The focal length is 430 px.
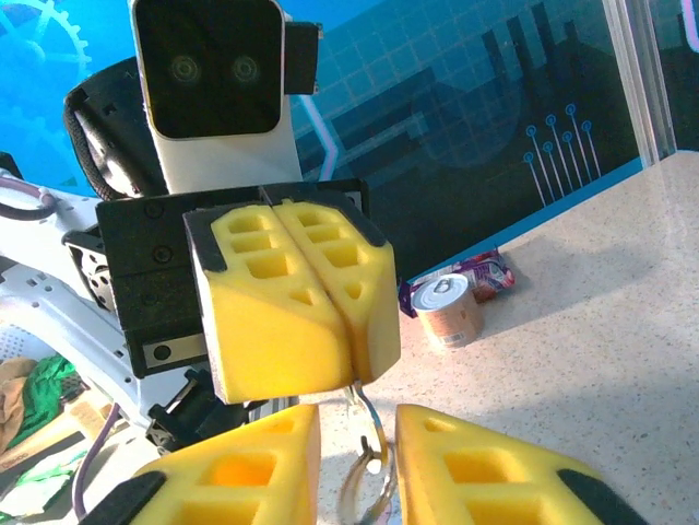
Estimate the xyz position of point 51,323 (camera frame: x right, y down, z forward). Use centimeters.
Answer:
(-27.9, 5.2, 39.5)

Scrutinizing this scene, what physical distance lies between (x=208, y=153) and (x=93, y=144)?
10.0cm

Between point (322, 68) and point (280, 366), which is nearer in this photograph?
point (280, 366)

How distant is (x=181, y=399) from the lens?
410mm

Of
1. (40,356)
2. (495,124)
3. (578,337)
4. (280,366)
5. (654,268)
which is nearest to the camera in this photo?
(280,366)

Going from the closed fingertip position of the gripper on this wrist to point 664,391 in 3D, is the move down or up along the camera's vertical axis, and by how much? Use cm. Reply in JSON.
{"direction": "down", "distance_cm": 6.8}

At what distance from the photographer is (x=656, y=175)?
2.133 feet

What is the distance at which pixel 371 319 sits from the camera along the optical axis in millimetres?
94

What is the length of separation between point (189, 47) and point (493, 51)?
0.657 m

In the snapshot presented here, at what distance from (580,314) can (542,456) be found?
46.5cm

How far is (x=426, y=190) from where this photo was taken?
0.721 m

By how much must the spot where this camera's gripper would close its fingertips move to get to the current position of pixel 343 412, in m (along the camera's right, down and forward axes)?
(-0.011, 0.143, 0.426)

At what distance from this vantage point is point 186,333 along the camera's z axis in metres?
0.156

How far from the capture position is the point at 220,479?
7.1cm

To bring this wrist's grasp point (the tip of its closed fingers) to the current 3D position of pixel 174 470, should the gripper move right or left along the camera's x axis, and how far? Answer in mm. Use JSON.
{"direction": "left", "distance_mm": 28}

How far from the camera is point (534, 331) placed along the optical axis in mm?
485

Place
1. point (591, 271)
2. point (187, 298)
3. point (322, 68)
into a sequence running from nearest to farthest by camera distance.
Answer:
point (187, 298), point (591, 271), point (322, 68)

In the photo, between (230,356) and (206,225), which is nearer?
(230,356)

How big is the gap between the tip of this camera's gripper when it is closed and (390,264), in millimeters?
41

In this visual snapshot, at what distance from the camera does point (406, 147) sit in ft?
2.271

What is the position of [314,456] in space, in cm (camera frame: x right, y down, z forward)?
(-0.7, 3.6, 8.2)

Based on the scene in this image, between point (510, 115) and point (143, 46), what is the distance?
684 millimetres

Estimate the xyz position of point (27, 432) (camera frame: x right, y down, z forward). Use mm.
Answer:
(-637, 326, 834)

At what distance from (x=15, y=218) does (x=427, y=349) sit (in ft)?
1.449

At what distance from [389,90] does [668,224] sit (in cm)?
42.6

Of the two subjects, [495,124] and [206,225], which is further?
[495,124]

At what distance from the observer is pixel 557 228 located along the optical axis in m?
0.657
